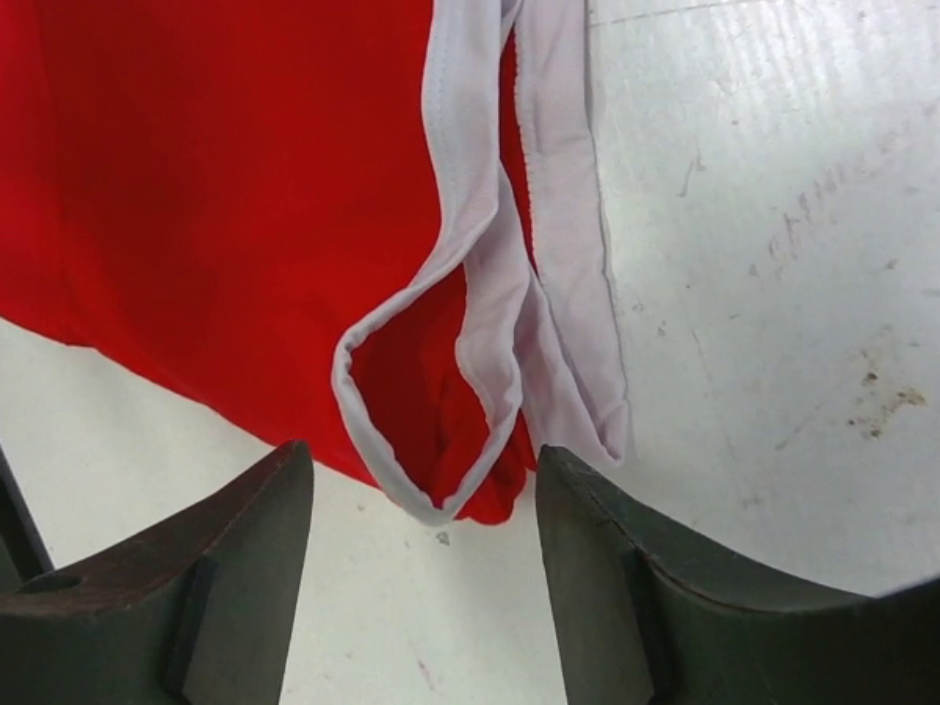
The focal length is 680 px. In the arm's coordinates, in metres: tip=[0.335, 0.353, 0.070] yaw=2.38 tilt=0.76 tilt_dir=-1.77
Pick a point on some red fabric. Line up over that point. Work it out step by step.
Red fabric: pixel (198, 212)
Where the gripper would land: (479, 417)
Error right in the image ≈ -0.101 m
Error up in the image ≈ 0.050 m
Image right, in the arm's axes = (cos(yaw), sin(yaw)) = (cos(2.38), sin(2.38)) = (-0.724, 0.690)
Image up, in the arm's axes = (-sin(yaw), cos(yaw)) = (-0.690, -0.724)
Move = error right * image right + error up * image up = -0.101 * (-0.724, 0.690) + 0.050 * (-0.690, -0.724) = (0.039, -0.106) m
Goal = tip + move = (0.335, 0.353) + (0.039, -0.106) = (0.374, 0.247) m
Length of the move = sqrt(0.039^2 + (-0.106)^2) = 0.113 m
Lined up already (within 0.02 m)? 0.113 >= 0.02, so no
